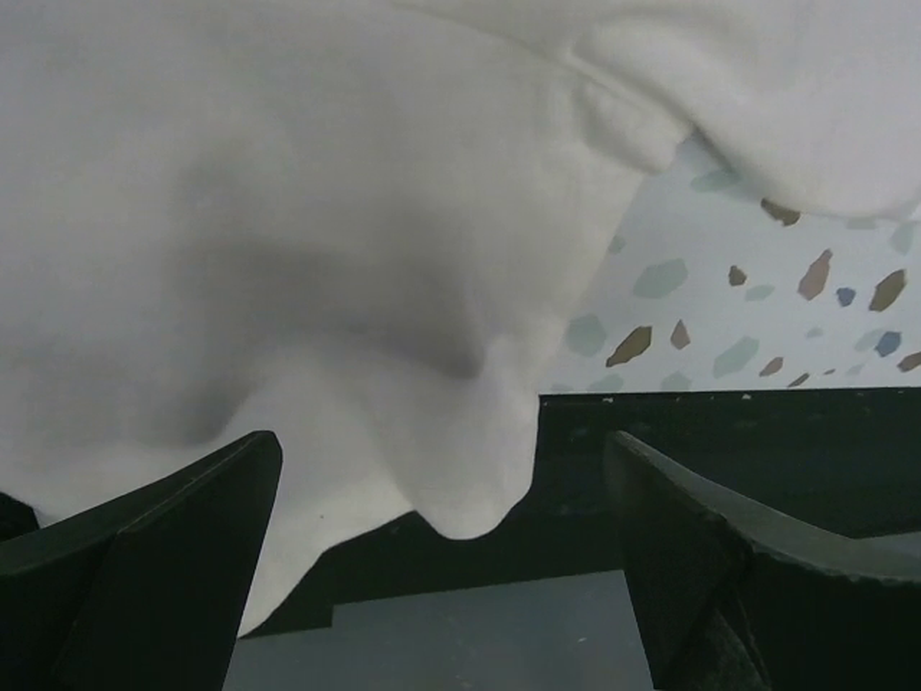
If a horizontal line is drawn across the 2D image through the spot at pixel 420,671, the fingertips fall above it.
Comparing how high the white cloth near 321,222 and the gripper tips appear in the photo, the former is higher.
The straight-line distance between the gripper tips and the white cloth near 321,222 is 6.6 cm.
